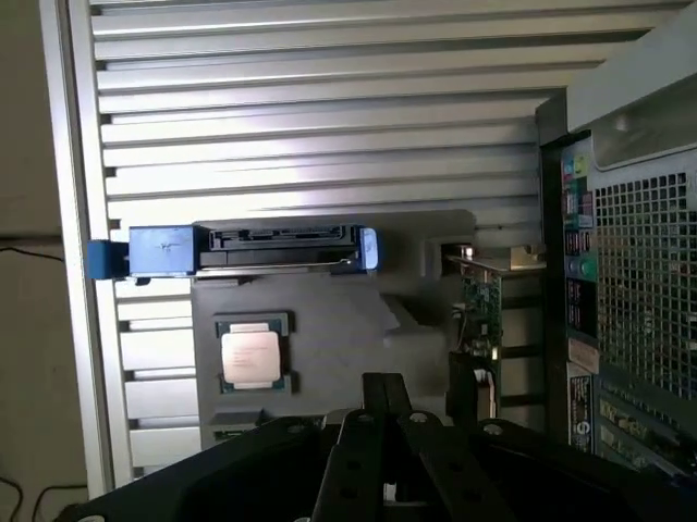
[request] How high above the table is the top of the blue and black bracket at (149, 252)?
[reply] 0.166 metres
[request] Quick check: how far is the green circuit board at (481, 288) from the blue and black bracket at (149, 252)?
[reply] 0.190 metres
